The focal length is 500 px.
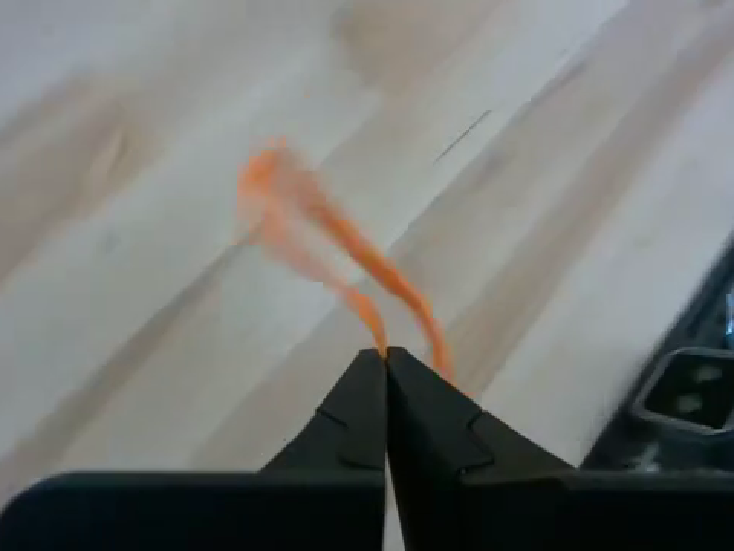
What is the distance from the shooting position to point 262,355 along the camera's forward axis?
0.630ft

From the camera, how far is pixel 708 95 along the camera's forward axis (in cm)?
29.5

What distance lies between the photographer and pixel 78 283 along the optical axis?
17.1 centimetres

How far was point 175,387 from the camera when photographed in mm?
180

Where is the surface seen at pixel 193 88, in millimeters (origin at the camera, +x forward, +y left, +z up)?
(191, 68, 74)

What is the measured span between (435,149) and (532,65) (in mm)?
74

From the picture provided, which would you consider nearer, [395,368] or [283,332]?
[395,368]

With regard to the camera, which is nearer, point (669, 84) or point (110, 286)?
point (110, 286)

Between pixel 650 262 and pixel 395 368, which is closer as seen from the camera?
pixel 395 368

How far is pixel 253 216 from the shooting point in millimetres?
195

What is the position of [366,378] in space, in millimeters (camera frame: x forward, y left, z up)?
(87, 0, -18)

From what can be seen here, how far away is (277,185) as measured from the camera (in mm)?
200

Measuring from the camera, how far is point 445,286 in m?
0.223

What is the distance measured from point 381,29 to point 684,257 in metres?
0.201

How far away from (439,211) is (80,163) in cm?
14.7

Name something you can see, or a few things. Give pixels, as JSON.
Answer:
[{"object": "orange rubber band", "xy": [323, 251]}]

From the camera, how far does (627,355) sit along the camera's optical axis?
0.257m

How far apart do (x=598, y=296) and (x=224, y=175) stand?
7.44 inches
